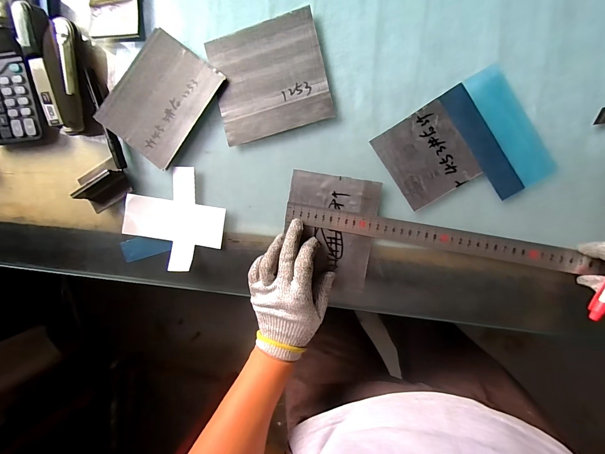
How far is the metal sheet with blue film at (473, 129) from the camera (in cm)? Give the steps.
Edges: (399, 189), (526, 115)
Physical span ≈ 17.9 cm
Span in pixels = √((526 - 399)² + (189 - 115)²) = 147 px
Focal length ≈ 290 px
Distance from the camera = focal length · physical span / span in pixels = 290 · 17.9 / 147 = 35.3 cm
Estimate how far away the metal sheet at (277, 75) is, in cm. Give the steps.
Edges: (257, 23), (286, 131)
Physical span ≈ 14.4 cm
Span in pixels = √((286 - 257)² + (131 - 23)²) = 112 px
Distance from the camera = focal length · physical span / span in pixels = 290 · 14.4 / 112 = 37.3 cm
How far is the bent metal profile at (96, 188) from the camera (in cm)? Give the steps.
Edges: (77, 199), (121, 169)
Physical span ≈ 7.4 cm
Span in pixels = √((121 - 77)² + (199 - 169)²) = 53 px
Distance from the camera = focal length · physical span / span in pixels = 290 · 7.4 / 53 = 40.5 cm
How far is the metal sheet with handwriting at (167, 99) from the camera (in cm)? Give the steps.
Edges: (192, 52), (128, 145)
Physical span ≈ 15.3 cm
Span in pixels = √((192 - 128)² + (145 - 52)²) = 113 px
Distance from the camera = focal length · physical span / span in pixels = 290 · 15.3 / 113 = 39.3 cm
